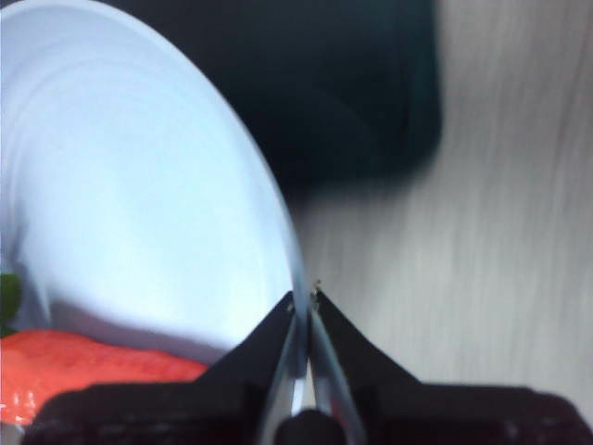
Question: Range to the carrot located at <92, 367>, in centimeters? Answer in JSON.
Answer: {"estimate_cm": 17.1}

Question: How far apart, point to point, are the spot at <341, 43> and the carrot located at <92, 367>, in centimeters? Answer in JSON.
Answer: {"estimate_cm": 16.8}

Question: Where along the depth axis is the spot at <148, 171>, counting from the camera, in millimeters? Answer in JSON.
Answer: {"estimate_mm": 165}

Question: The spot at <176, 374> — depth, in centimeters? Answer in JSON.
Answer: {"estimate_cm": 16.2}

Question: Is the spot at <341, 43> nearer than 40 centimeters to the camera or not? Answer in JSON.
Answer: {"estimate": true}

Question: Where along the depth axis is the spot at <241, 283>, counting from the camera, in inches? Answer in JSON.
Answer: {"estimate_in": 6.2}

